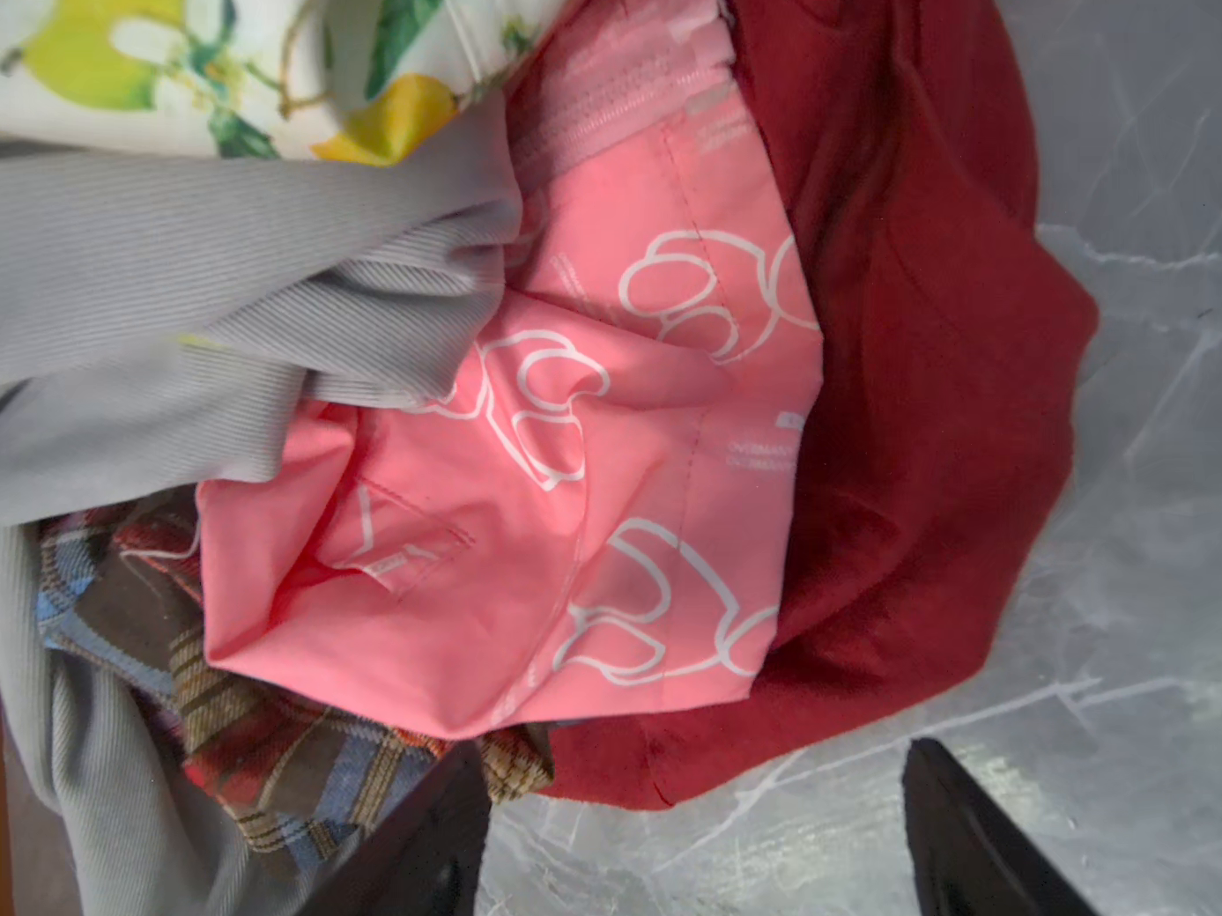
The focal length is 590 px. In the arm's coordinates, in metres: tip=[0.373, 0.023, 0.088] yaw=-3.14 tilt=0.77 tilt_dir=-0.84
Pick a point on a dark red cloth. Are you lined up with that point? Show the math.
Dark red cloth: pixel (921, 376)
Where the gripper would land, going straight down: (828, 666)
Offset right in the picture ≈ 0.029 m
Offset up in the picture ≈ 0.063 m
Picture right, in the arm's axes = (cos(yaw), sin(yaw)) = (cos(-3.14), sin(-3.14)) = (-1.000, -0.002)
Picture up, in the arm's axes = (-sin(yaw), cos(yaw)) = (0.002, -1.000)
Move = offset right × picture right + offset up × picture up = 0.029 × (-1.000, -0.002) + 0.063 × (0.002, -1.000) = (-0.029, -0.063) m
New position = tip + move = (0.373, 0.023) + (-0.029, -0.063) = (0.344, -0.040) m
Length of the move = √((-0.029)² + (-0.063)²) = 0.069 m
Lined up (within 0.02 m)? 0.069 ≥ 0.02, so no
